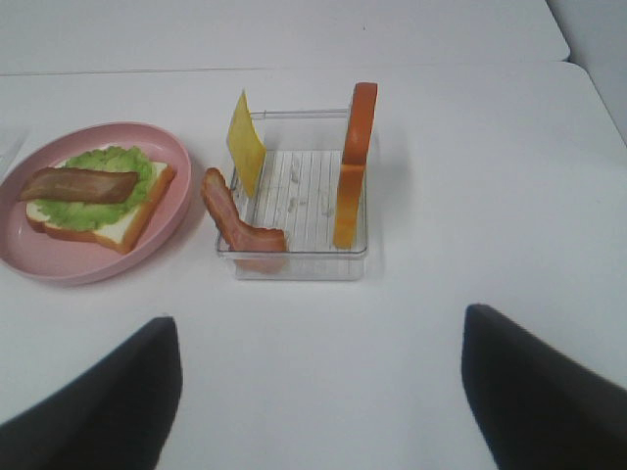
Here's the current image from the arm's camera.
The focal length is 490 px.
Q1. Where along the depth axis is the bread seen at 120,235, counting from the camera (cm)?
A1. 46.9 centimetres

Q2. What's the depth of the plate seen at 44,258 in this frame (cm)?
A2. 47.9 centimetres

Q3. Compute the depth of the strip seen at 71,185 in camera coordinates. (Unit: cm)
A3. 50.3 centimetres

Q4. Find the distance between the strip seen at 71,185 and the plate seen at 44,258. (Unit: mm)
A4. 78 millimetres

